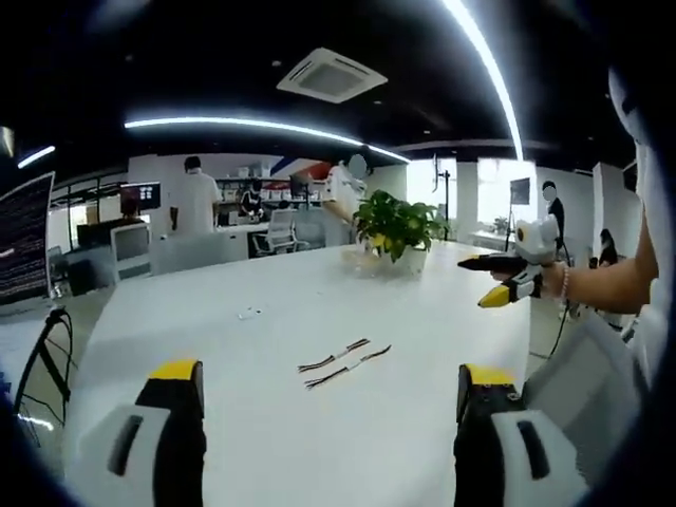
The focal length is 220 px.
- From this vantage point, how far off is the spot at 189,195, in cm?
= 199.2
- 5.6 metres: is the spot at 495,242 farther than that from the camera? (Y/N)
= N
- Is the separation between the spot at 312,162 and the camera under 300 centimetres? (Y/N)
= N
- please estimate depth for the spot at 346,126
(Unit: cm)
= 390.8
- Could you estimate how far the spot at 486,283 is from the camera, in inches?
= 29.8
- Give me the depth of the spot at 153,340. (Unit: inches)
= 14.0
